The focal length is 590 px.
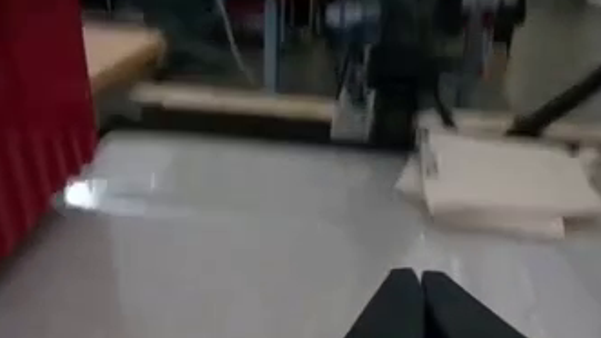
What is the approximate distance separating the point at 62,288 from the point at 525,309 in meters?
0.374

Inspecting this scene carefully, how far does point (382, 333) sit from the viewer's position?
77mm

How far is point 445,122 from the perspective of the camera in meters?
0.743

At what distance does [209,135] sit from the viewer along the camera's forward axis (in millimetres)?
776

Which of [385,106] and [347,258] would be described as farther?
[385,106]

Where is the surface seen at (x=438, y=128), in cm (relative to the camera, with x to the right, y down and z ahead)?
(17.4, -5.1, 72.5)

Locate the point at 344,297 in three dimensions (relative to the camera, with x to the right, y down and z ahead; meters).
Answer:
(0.037, 0.106, 0.480)

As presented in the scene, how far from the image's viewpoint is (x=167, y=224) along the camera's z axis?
58.0cm

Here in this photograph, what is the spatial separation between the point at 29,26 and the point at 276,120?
364 mm

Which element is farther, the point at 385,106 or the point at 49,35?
the point at 385,106

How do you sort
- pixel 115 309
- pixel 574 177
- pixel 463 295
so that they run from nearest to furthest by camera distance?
pixel 463 295 → pixel 115 309 → pixel 574 177

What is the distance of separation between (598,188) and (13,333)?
585 mm

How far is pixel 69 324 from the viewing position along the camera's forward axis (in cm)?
44.6

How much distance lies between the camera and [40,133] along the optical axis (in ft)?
1.722

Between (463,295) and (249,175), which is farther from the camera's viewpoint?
(249,175)

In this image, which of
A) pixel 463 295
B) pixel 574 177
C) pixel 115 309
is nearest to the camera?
pixel 463 295

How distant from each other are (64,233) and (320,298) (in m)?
0.247

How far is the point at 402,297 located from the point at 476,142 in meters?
0.619

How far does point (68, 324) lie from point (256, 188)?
0.835 ft

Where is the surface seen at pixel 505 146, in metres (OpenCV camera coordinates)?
(0.245, -0.027, 0.678)

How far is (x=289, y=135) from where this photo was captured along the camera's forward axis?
785 mm

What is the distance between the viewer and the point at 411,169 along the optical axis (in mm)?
675

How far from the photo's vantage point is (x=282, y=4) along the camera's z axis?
11.003 feet
